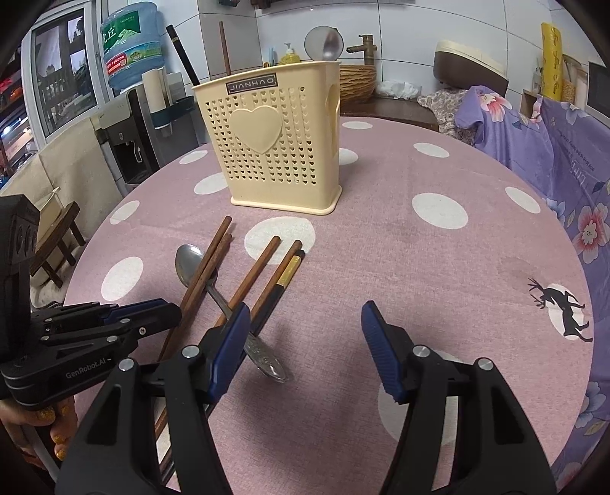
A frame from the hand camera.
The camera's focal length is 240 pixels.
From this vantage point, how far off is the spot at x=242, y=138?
20.8 cm.
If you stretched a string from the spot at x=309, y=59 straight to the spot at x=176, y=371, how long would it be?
119.3 cm.
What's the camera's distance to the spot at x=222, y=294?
18.5 cm.
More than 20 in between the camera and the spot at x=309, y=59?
Yes.
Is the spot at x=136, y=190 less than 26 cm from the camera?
No.
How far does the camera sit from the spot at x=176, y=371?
6.2 cm.
